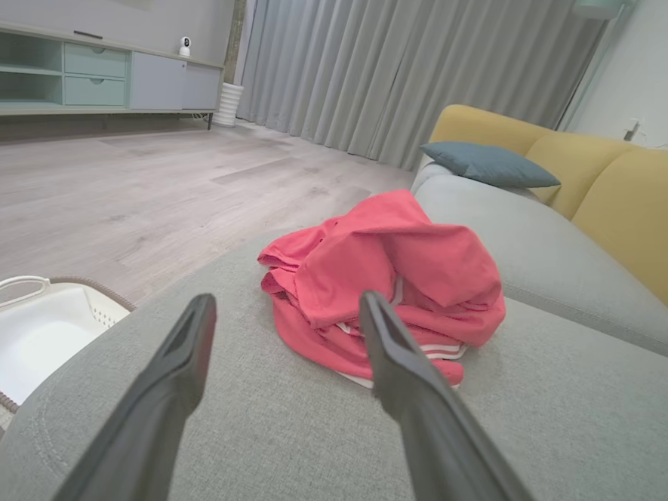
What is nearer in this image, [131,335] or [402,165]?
[131,335]

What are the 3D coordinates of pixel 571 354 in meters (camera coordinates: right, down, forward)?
(0.255, 0.112, 0.419)

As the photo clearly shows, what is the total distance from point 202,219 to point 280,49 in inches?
120.25

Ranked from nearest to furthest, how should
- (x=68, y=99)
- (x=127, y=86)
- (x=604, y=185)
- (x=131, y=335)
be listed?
(x=131, y=335), (x=604, y=185), (x=68, y=99), (x=127, y=86)

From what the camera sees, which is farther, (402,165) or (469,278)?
(402,165)

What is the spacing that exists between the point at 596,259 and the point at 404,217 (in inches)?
34.10

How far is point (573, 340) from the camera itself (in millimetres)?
455

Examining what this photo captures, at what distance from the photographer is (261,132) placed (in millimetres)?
3596

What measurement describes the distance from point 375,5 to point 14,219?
3517 millimetres

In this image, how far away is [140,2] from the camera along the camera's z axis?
90.88 inches

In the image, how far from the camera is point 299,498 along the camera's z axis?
8.08 inches

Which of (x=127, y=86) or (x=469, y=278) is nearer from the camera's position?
(x=469, y=278)

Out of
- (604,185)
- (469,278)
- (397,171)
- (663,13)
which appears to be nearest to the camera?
(469,278)

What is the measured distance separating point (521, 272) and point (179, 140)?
2318mm

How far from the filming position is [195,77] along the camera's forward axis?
259.6cm

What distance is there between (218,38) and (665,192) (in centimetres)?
332.2

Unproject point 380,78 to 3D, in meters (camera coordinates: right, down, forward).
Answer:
(0.425, -1.633, 3.658)

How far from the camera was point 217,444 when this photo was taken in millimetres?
219

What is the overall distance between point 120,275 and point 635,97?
2.768 metres

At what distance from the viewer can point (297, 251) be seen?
397 mm

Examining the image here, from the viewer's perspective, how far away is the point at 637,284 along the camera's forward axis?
2.941ft

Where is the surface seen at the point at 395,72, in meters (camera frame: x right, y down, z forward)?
(0.565, -1.656, 3.617)

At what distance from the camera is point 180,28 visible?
275.4 cm
